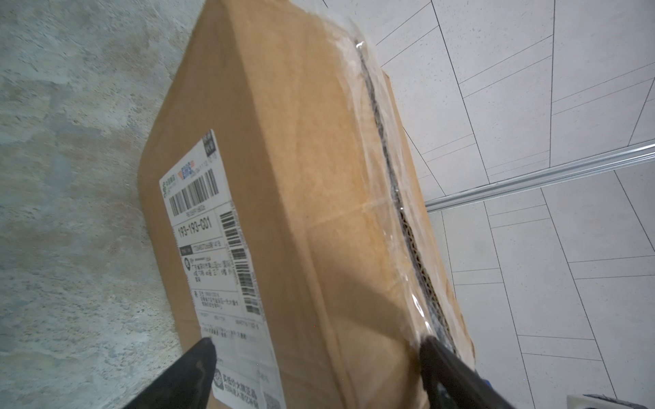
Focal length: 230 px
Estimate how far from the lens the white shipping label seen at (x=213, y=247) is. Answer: 4.3 in
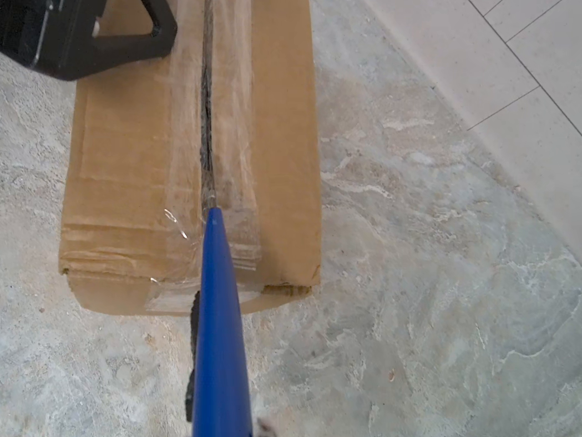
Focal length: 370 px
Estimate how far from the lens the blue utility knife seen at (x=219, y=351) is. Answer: 3.6 in
